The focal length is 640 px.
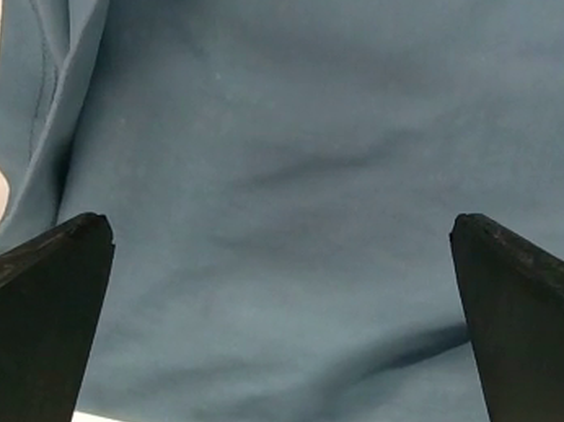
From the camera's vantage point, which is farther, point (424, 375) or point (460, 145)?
point (424, 375)

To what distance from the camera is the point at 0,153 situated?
0.251 m

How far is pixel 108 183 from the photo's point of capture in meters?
0.243

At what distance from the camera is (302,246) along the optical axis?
0.236m

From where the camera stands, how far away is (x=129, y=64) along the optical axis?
0.729ft

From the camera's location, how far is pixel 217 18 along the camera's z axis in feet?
0.684

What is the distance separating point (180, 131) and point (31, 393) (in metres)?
0.130

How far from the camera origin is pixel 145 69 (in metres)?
0.222

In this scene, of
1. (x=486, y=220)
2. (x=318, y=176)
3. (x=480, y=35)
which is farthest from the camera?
(x=318, y=176)

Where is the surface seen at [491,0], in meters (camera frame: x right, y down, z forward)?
(0.063, -0.063, 0.186)

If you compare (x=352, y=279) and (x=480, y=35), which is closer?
(x=480, y=35)

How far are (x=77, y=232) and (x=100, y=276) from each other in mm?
17

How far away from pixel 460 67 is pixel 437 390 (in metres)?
0.123

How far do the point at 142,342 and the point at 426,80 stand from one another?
145 millimetres

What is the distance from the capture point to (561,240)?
0.211m

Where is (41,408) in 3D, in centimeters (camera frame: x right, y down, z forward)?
(-4.3, 3.5, 11.8)

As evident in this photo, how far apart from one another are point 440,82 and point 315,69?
4.1cm

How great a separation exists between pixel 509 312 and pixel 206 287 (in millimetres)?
153

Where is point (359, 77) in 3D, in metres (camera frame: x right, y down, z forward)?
(0.025, -0.044, 0.205)

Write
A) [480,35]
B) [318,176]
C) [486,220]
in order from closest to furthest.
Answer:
[486,220] < [480,35] < [318,176]

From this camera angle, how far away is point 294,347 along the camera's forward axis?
0.250 metres

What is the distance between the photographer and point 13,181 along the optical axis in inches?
10.03

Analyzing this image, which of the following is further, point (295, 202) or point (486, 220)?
point (295, 202)
